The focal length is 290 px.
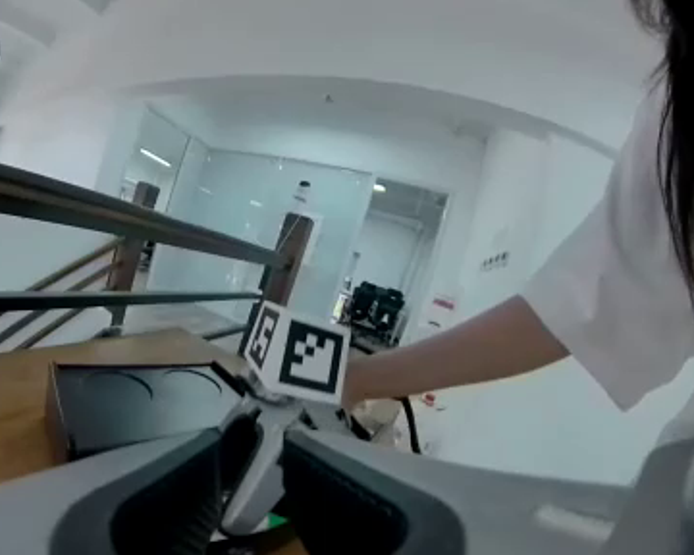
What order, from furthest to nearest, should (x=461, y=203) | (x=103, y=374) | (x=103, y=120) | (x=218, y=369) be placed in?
(x=461, y=203), (x=103, y=120), (x=218, y=369), (x=103, y=374)

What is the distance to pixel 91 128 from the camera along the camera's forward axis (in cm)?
203.5

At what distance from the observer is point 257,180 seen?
3.56 metres

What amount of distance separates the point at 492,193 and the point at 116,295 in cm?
288.9

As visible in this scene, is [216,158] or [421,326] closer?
[421,326]

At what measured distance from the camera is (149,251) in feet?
11.52

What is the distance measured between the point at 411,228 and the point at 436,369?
14.082ft

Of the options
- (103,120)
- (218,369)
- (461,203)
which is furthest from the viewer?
(461,203)

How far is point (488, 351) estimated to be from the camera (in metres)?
0.29

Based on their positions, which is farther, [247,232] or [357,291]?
[357,291]

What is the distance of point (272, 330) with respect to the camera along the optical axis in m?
0.22

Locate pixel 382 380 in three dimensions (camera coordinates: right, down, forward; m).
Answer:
(0.039, 0.104, 0.296)

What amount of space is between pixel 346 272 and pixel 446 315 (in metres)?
1.22

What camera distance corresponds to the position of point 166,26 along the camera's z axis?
1836 mm

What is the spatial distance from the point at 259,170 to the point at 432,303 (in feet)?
8.58

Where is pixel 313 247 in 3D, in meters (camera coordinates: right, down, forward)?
(-0.391, -0.358, 3.479)

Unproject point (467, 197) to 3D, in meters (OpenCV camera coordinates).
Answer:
(1.336, -0.858, 3.226)

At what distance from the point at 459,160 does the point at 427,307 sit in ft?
5.58

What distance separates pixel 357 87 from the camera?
1660 mm

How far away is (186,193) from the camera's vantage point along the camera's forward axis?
3.52m

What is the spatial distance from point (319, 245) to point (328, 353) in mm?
3291

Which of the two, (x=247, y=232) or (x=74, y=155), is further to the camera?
(x=247, y=232)

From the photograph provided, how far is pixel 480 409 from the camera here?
1.55m
